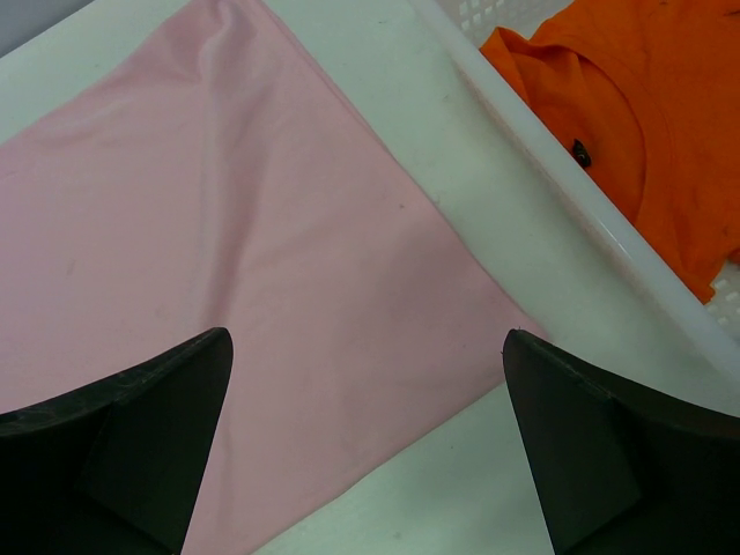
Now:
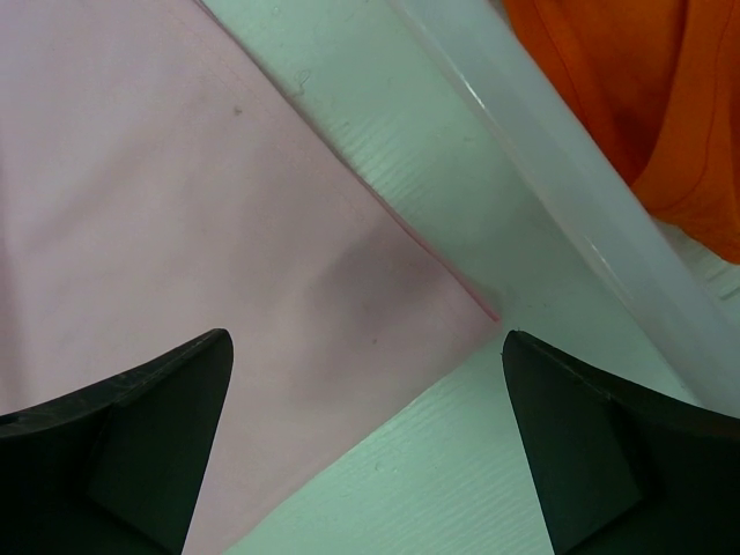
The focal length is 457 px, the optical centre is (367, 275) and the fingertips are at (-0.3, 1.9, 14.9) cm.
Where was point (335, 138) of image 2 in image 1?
[456, 225]
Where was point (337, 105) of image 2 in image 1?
[459, 209]
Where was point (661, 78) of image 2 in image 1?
[635, 202]
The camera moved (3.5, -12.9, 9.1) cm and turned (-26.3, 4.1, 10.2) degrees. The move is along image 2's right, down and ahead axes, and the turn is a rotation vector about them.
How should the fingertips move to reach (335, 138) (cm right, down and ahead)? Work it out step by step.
Same point in image 1: (456, 225)
Lens distortion: small
Corrected for the turn = (456, 225) rotated by (26.3, -4.1, -10.2) degrees = (402, -29)
Disparity in y = -29 - 138 = -167 px
Pixels from centre = -29 - 275 = -304 px
Depth = (focal length · move down - pixels from centre · move ahead) / disparity = (457 · (-12.9) - (-304) · 9.1) / (-167) = (-5895.3 - (-2766.4)) / (-167) = -3128.9 / (-167) = 18.7 cm
Right of the camera = (x - centre x) · depth / focal length = (335 - 367) · 18.7 / 457 = -1.3 cm
Down from the camera = (y - centre y) · depth / focal length = (138 - 275) · 18.7 / 457 = -5.6 cm
From the fingertips = (right, down, depth) - fingertips = (-1.3, -5.6, 18.7) - (-0.3, 1.9, 14.9) = (-1.0, -7.5, 3.8) cm
Between the fingers? no
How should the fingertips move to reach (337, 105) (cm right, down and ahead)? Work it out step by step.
Same point in image 1: (459, 209)
Lens distortion: small
Corrected for the turn = (459, 209) rotated by (26.3, -4.1, -10.2) degrees = (403, -53)
Disparity in y = -53 - 105 = -158 px
Pixels from centre = -53 - 275 = -328 px
Depth = (focal length · move down - pixels from centre · move ahead) / disparity = (457 · (-12.9) - (-328) · 9.1) / (-158) = (-5895.3 - (-2984.8)) / (-158) = -2910.5 / (-158) = 18.4 cm
Right of the camera = (x - centre x) · depth / focal length = (337 - 367) · 18.4 / 457 = -1.2 cm
Down from the camera = (y - centre y) · depth / focal length = (105 - 275) · 18.4 / 457 = -6.8 cm
From the fingertips = (right, down, depth) - fingertips = (-1.2, -6.8, 18.4) - (-0.3, 1.9, 14.9) = (-0.9, -8.7, 3.5) cm
Between the fingers? no
